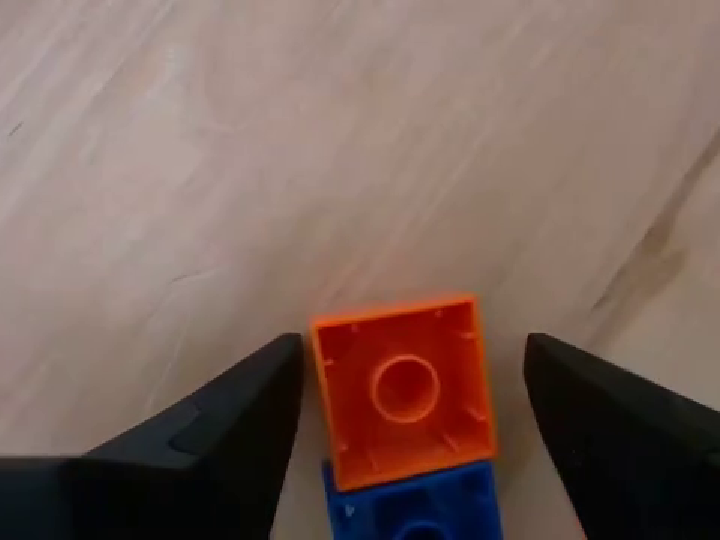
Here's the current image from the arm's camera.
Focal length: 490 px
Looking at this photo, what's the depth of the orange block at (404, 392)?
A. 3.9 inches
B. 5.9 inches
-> A
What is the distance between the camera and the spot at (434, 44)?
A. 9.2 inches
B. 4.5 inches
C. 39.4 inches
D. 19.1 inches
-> B
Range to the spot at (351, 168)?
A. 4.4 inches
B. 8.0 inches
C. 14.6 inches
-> A
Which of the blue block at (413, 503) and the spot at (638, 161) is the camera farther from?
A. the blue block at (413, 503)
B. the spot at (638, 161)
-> B
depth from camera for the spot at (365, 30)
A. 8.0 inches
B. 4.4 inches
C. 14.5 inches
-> B
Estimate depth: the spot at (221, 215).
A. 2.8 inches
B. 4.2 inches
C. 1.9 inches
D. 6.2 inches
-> B
